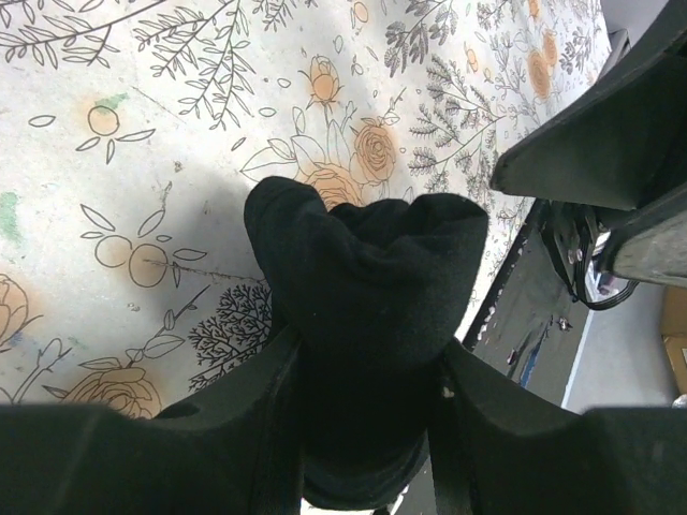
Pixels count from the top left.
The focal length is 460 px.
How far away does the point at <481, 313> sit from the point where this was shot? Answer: Roughly 26.8cm.
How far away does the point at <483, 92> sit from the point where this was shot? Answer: Roughly 28.8cm.
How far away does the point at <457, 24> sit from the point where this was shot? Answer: Roughly 27.3cm.
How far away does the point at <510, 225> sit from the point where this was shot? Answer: Roughly 30.1cm.
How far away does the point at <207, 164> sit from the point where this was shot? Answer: Roughly 15.4cm.
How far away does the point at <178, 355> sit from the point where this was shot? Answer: Roughly 14.3cm.
